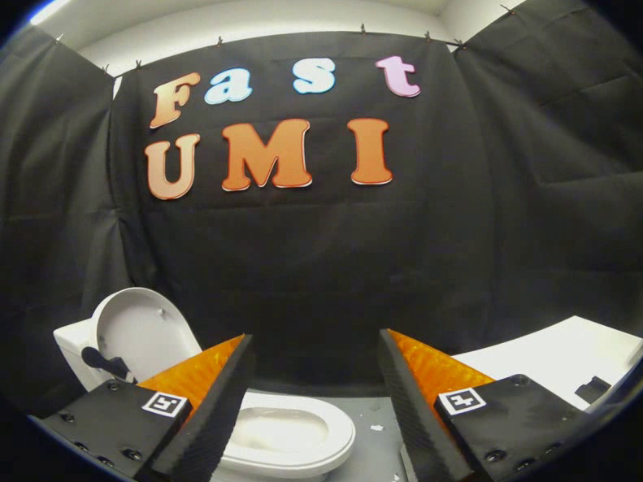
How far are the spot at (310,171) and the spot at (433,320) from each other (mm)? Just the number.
992
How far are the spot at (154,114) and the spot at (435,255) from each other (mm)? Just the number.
1783
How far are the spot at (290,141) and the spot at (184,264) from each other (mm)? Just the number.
875
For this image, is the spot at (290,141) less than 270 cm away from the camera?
yes
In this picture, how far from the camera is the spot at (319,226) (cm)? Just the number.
115.5
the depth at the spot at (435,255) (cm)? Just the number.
113.3
